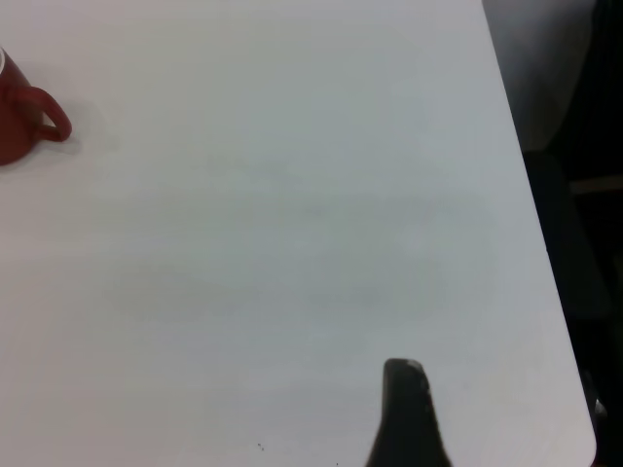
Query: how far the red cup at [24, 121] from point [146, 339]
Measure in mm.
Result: 227
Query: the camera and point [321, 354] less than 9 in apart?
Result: no
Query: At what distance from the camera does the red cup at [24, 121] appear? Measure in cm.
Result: 53.3
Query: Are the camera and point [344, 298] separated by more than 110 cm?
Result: no
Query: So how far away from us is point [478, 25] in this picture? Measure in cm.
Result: 67.2
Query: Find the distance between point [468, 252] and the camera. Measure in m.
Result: 0.532
